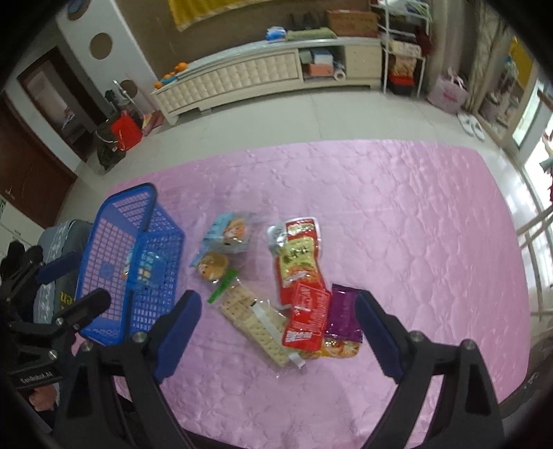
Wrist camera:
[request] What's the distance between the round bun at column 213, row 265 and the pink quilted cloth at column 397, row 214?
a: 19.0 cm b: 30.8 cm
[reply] b
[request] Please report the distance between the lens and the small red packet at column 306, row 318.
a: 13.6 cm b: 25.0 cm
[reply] b
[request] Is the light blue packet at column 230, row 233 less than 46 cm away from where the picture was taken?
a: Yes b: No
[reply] a
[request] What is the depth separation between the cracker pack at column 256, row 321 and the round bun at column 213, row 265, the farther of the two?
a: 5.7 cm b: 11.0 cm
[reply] a
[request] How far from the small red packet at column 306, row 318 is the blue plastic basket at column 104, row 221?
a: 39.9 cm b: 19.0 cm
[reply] a
